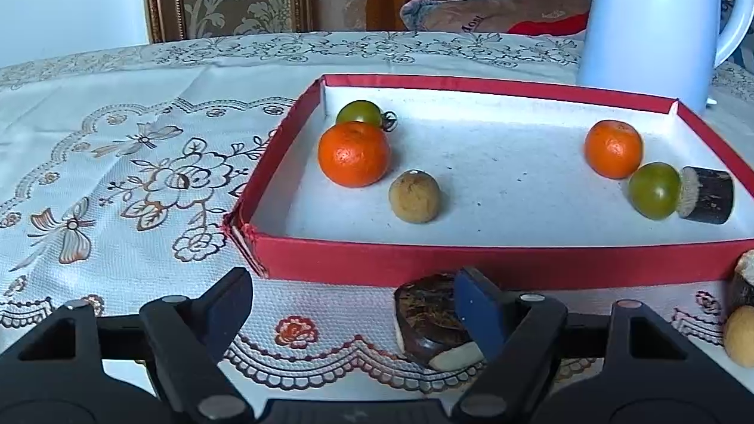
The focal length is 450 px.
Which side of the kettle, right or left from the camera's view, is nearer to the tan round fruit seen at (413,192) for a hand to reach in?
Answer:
Left
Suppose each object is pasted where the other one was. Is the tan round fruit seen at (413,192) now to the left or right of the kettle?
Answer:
Right
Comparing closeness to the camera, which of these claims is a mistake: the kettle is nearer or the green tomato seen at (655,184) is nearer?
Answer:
The kettle is nearer
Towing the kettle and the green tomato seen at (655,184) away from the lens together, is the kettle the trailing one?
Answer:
No
